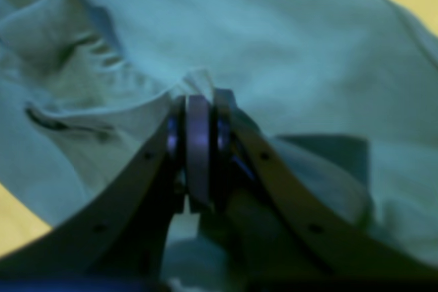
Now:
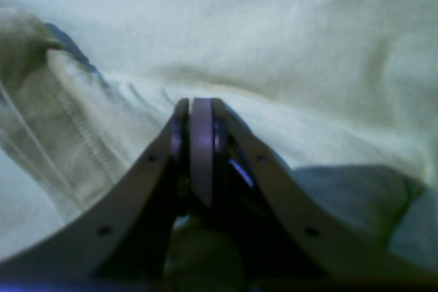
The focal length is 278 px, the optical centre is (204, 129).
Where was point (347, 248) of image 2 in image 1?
on the gripper
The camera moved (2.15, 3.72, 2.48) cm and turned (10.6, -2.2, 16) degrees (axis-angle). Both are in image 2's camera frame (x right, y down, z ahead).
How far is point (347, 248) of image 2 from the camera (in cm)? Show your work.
Same point in image 1: it moves with the camera, so can't triangulate
Depth: about 5.4 cm
